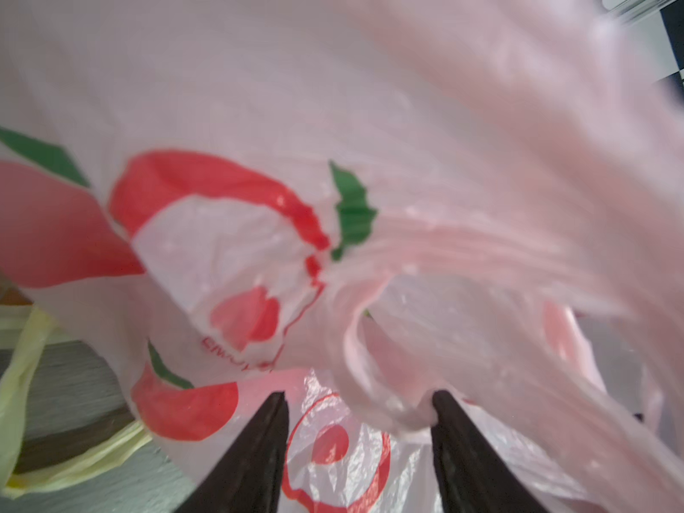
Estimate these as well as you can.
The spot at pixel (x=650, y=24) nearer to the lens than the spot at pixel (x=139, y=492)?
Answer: no
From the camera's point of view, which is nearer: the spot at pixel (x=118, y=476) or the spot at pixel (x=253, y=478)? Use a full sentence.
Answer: Of the spot at pixel (x=118, y=476) and the spot at pixel (x=253, y=478), nearest the camera position is the spot at pixel (x=253, y=478).
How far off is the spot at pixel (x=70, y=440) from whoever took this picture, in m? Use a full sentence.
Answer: Seen from the camera, the spot at pixel (x=70, y=440) lies at a depth of 0.162 m.
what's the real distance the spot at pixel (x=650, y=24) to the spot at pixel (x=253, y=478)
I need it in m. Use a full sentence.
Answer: Between the spot at pixel (x=650, y=24) and the spot at pixel (x=253, y=478), the distance is 0.925 m.
